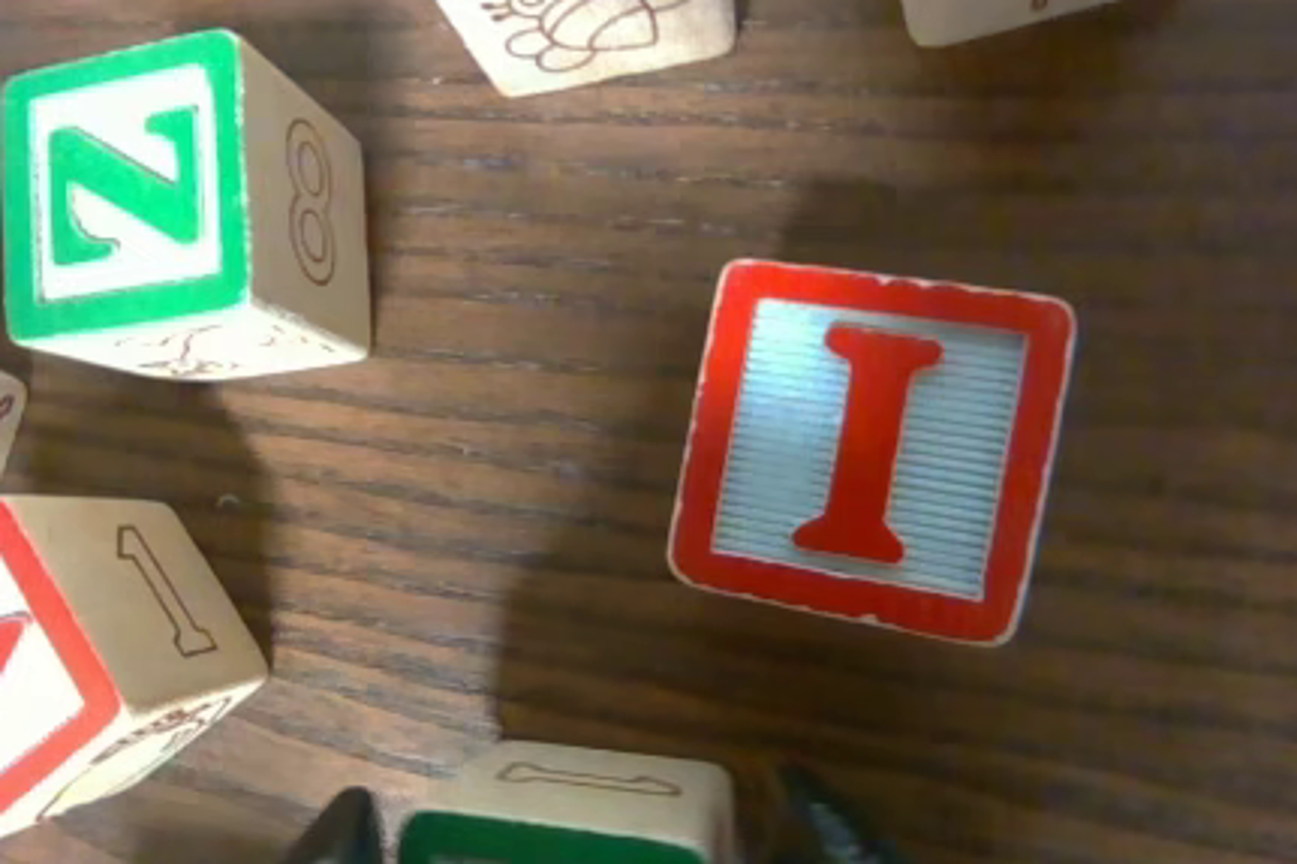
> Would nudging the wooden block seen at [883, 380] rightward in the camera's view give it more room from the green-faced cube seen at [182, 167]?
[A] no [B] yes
[B]
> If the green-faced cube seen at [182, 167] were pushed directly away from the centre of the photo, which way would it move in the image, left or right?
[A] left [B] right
[A]
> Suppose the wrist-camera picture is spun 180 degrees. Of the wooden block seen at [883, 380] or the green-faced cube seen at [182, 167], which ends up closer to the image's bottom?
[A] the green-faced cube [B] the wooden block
[A]
